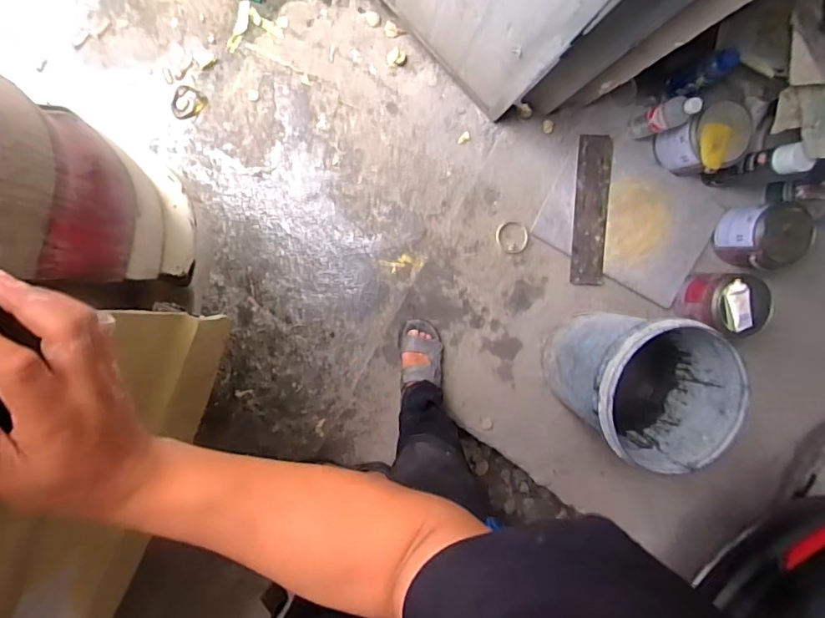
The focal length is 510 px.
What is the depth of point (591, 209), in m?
1.325
